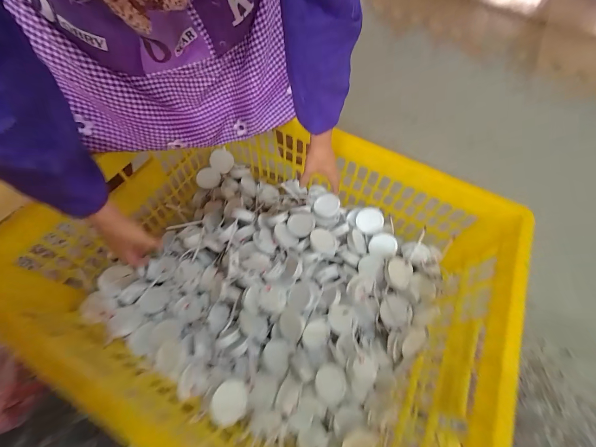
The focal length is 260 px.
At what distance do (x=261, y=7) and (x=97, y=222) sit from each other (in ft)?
1.474

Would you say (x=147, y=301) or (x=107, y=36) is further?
(x=147, y=301)

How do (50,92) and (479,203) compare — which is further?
(479,203)

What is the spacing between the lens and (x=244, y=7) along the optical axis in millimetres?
438

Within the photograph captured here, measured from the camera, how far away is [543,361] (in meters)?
0.783

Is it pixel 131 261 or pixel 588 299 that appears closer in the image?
pixel 131 261

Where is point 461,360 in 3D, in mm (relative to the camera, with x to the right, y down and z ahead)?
(292, 243, 465)

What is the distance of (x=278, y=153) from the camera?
2.480 feet

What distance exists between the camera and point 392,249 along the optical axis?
684 mm

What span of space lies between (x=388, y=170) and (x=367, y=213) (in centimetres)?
15.8

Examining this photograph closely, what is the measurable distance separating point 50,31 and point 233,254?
469 millimetres

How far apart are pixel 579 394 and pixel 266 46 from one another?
1195 mm

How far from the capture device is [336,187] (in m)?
0.596

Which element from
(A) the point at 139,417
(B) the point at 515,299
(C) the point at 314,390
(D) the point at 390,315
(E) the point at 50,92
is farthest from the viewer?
(D) the point at 390,315

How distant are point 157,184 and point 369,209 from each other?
56.9 cm

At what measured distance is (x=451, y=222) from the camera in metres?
0.606

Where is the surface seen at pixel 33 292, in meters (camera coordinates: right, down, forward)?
(-0.506, 0.132, 0.506)

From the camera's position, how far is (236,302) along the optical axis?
2.246ft

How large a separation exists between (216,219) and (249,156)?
0.219 m

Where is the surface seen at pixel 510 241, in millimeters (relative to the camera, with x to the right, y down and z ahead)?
(399, 35, 490)

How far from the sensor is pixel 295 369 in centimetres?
59.5

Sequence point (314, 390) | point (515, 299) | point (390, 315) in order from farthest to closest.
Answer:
point (390, 315) → point (314, 390) → point (515, 299)

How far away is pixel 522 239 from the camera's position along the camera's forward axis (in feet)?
1.548
